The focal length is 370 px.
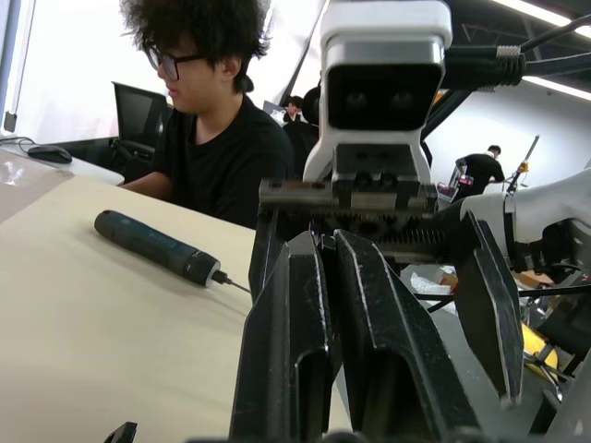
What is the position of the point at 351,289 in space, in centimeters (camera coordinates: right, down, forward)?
(1.1, 1.3, 6.9)

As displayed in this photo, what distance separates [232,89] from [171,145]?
1.092 ft

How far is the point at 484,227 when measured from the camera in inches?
5.95

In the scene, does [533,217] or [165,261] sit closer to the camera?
[533,217]

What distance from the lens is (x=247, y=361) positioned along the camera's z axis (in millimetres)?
60

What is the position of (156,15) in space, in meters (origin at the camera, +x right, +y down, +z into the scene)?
(-0.256, -0.377, 0.680)

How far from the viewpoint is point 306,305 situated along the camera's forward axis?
63mm

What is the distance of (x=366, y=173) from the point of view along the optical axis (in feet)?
0.476

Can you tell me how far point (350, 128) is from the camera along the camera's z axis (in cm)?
15.4

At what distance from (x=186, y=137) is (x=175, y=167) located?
0.319 ft

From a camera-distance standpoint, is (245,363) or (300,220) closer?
(245,363)

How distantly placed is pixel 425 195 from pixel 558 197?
171 millimetres

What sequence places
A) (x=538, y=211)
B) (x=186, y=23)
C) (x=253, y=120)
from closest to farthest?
(x=538, y=211) < (x=186, y=23) < (x=253, y=120)

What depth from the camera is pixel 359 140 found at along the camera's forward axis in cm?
15.8

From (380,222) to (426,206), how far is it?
0.020 m

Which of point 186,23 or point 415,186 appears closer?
point 415,186

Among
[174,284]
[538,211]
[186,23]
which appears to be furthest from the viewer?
[186,23]

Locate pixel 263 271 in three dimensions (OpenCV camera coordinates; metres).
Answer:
(-0.012, 0.021, 0.147)

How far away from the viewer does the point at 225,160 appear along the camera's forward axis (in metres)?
0.884

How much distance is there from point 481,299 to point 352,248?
70 mm

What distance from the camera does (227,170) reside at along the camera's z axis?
880mm

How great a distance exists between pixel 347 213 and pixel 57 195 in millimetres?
539

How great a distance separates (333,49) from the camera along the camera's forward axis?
12.7cm
